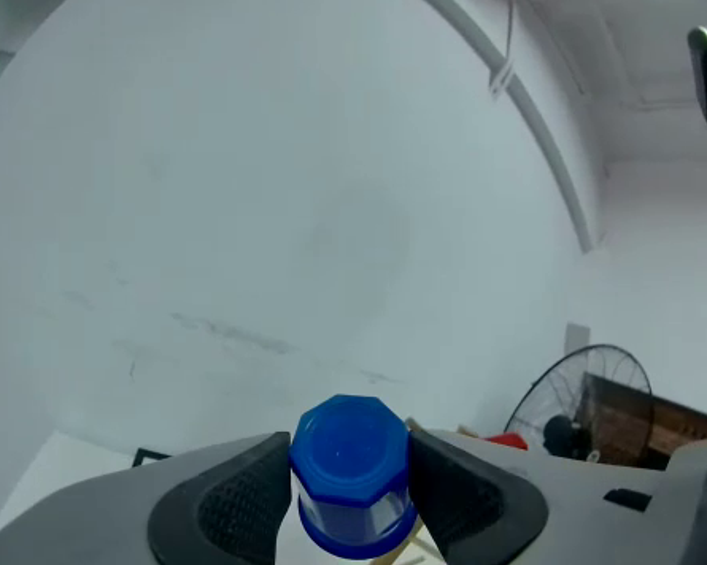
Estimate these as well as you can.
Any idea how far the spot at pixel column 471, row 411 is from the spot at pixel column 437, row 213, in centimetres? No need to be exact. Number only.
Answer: 67
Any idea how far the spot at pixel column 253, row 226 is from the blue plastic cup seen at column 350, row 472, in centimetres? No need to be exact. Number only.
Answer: 38
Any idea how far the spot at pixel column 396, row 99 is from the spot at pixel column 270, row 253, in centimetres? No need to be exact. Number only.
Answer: 45
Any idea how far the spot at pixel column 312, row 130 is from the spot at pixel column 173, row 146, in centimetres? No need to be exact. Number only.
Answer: 23
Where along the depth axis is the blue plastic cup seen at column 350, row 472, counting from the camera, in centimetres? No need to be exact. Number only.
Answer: 7
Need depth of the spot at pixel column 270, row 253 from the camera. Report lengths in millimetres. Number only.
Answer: 386
